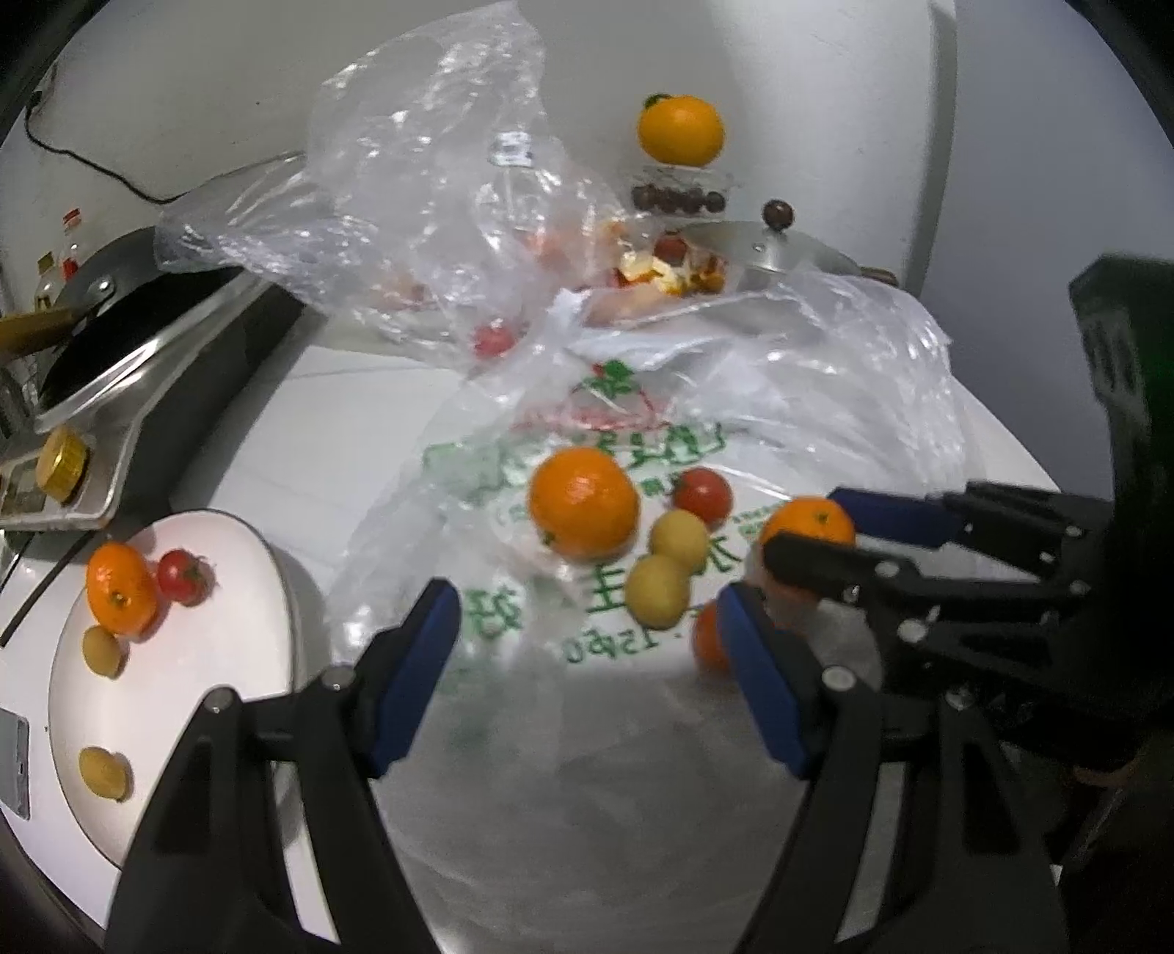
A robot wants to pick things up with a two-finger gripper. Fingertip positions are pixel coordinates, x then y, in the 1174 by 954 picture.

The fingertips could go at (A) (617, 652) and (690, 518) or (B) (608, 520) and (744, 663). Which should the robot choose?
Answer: A

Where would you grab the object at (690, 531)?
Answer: [[600, 662], [708, 513]]

